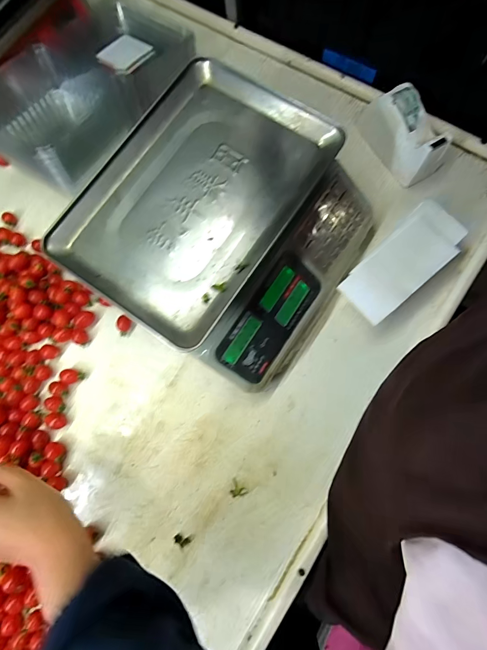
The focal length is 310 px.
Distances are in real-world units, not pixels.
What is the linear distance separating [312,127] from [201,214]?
0.185 meters

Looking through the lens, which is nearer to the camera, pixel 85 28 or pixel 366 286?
pixel 366 286

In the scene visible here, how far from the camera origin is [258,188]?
0.387 metres

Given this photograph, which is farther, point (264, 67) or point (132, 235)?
point (264, 67)

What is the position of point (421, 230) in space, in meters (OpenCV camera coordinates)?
(0.249, -0.132, 0.428)

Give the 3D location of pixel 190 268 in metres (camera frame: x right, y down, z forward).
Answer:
(-0.065, -0.069, 0.373)

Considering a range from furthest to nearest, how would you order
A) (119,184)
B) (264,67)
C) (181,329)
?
(264,67) > (119,184) > (181,329)

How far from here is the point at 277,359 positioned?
43.2cm

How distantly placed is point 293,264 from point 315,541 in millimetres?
369

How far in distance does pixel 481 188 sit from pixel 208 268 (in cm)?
48.8

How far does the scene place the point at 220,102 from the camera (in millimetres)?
409

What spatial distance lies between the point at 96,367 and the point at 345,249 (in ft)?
1.380

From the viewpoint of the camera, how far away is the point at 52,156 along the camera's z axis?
16.23 inches

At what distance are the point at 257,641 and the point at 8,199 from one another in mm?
775

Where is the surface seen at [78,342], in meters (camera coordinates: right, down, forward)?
(-0.256, 0.027, 0.476)

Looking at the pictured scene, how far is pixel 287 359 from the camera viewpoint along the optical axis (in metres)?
0.443

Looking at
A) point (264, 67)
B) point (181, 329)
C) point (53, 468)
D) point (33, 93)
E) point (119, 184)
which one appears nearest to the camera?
point (181, 329)

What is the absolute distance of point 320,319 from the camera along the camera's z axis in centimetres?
46.7

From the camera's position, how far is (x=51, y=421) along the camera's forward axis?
0.453 metres

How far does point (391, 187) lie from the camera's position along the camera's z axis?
20.20 inches

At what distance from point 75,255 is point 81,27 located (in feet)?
1.653

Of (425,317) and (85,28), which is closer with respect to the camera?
(425,317)

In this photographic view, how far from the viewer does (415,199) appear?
1.692ft
